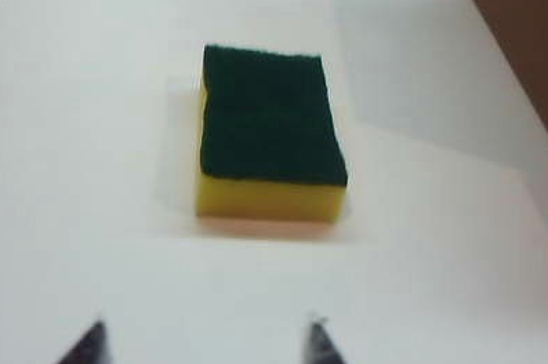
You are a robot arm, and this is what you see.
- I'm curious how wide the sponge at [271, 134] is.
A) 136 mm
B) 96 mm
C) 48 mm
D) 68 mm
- D
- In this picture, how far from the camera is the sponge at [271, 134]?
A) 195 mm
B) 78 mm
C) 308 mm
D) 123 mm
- C
